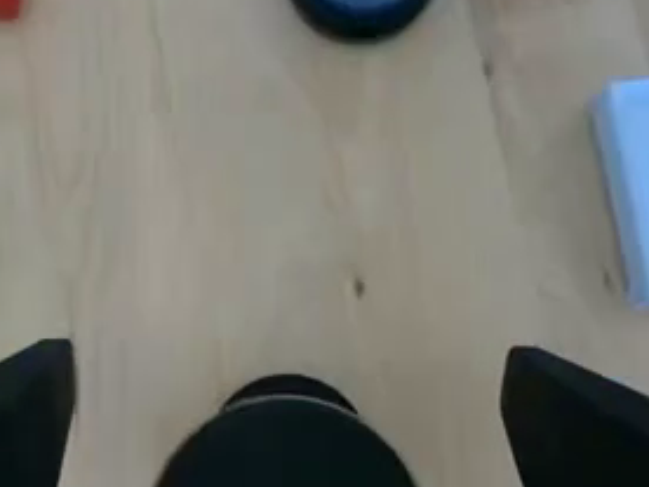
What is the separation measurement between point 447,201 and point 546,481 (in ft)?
0.45

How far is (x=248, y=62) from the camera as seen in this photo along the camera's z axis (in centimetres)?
23.2

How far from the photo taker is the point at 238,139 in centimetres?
22.9

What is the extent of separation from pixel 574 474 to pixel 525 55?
0.553ft

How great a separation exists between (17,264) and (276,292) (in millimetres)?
79

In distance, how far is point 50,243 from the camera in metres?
0.22

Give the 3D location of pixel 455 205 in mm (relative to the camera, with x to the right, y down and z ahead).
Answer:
(37, -11, 230)

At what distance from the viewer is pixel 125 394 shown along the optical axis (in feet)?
0.71

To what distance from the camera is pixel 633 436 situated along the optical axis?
0.08 metres

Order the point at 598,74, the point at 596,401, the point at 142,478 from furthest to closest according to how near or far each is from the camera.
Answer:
the point at 598,74 → the point at 142,478 → the point at 596,401

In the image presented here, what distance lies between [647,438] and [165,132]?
0.18 metres

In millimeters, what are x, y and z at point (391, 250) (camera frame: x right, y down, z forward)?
(18, 2, 227)

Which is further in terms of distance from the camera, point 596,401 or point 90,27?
point 90,27

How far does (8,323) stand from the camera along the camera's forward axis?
21.9cm

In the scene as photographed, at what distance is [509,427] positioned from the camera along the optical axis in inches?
4.32

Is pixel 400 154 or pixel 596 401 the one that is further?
pixel 400 154

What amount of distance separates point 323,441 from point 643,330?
5.42 inches

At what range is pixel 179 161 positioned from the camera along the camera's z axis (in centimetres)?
22.7

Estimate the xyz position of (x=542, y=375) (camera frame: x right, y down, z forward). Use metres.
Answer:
(0.027, 0.016, 0.100)

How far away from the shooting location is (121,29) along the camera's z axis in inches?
9.13

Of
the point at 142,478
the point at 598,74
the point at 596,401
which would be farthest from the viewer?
the point at 598,74

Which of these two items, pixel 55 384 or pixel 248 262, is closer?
pixel 55 384
